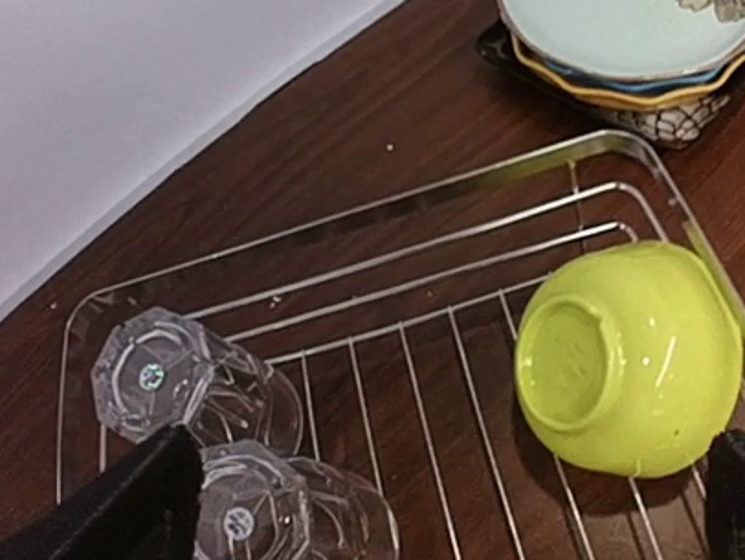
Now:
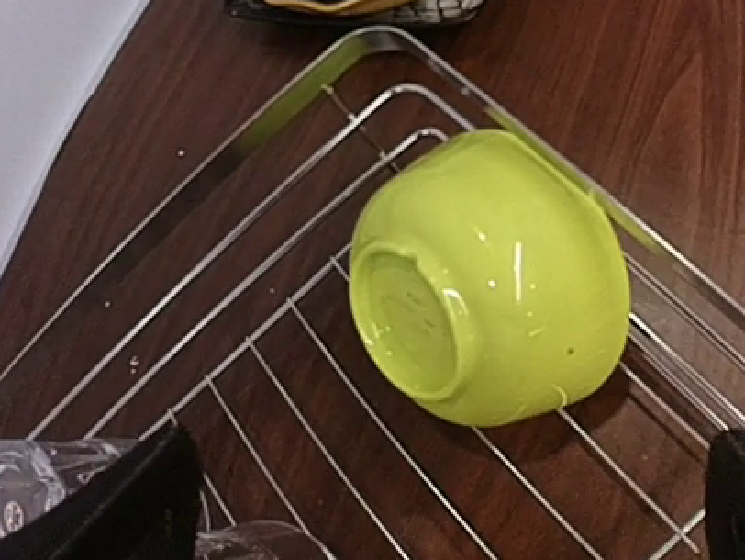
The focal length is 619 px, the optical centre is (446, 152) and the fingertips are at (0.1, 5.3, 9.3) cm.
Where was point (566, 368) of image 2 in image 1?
[665, 444]
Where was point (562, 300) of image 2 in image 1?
[686, 394]
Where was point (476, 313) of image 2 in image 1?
[626, 377]
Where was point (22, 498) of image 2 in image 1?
[168, 365]
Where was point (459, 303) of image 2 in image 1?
[620, 366]
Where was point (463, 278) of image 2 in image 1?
[628, 347]
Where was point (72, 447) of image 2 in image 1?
[224, 344]
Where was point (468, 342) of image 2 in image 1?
[613, 396]
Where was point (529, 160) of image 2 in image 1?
[704, 282]
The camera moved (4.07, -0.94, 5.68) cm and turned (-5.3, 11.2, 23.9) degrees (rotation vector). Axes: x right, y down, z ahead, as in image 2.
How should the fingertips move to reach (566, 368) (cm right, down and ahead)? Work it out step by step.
In image 1: (665, 444)
Lens distortion: too large to triangulate
Depth by eye ≈ 18.5 cm
Right of the camera ≈ 3.8 cm
Down from the camera ≈ 6.8 cm
Offset = (right, down, depth) − fingertips = (3.8, 6.8, 18.5) − (0.1, 5.3, 9.3) = (3.7, 1.5, 9.2) cm
Between the fingers? no
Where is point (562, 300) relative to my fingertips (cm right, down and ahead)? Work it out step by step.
In image 1: (686, 394)
Lens distortion: too large to triangulate
Depth by eye ≈ 18.1 cm
Right of the camera = (x − centre x) × depth ÷ focal length = (562 − 446) × 18.1 ÷ 619 = 3.4 cm
Down from the camera = (y − centre y) × depth ÷ focal length = (300 − 152) × 18.1 ÷ 619 = 4.3 cm
Offset = (right, down, depth) − fingertips = (3.4, 4.3, 18.1) − (0.1, 5.3, 9.3) = (3.3, -1.0, 8.8) cm
Between the fingers? no
